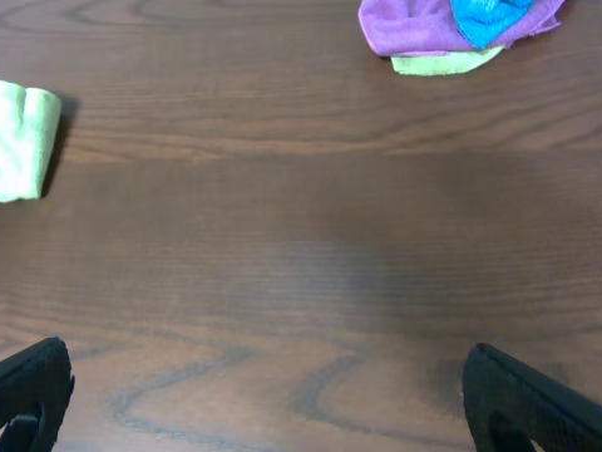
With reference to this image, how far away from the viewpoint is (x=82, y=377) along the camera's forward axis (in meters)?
0.30

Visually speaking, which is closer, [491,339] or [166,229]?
[491,339]

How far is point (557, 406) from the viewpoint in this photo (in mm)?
70

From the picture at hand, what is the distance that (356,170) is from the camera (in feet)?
1.22

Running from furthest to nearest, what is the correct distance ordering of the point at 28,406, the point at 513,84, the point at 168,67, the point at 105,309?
1. the point at 168,67
2. the point at 513,84
3. the point at 105,309
4. the point at 28,406

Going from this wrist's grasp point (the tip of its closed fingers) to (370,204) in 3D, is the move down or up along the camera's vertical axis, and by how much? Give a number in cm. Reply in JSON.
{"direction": "up", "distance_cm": 5.3}

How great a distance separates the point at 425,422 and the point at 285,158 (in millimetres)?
239

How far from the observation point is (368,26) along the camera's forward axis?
16.14 inches

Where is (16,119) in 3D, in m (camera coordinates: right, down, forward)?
(-0.278, -0.104, 0.370)

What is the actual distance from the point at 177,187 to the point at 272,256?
0.12 m

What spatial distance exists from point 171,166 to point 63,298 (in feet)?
0.50

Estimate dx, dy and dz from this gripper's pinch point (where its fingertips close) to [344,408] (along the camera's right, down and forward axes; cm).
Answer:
(3.8, 9.1, 18.9)

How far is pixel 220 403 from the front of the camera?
11.28 inches

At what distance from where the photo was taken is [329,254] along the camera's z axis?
1.100ft

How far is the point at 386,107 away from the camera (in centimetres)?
40.2

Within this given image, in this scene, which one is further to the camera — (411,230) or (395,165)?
(395,165)

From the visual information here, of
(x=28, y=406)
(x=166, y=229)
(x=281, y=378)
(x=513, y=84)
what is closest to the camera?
(x=28, y=406)

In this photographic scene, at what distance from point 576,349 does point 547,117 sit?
207 millimetres

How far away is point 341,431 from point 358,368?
4.3cm

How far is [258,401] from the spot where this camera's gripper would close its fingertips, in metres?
0.21

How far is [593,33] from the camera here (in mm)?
431

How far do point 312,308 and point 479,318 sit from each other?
0.12 m

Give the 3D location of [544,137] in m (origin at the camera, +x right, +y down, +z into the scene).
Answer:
(0.213, -0.078, 0.377)

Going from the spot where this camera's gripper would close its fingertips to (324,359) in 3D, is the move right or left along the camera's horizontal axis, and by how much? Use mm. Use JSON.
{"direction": "right", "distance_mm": 25}

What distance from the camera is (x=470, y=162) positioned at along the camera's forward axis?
36.9 cm

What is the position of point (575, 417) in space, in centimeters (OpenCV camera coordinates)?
(4.2, 3.0, 6.7)
